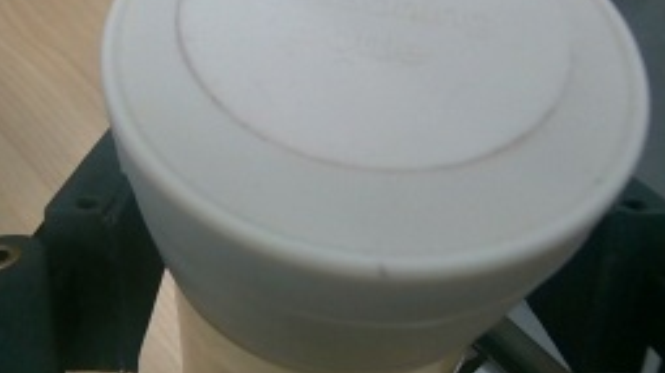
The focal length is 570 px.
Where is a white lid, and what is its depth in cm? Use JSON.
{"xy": [371, 63], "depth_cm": 5.5}
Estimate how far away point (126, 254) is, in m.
0.071
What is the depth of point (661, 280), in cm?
6.8
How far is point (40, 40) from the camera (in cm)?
46.2
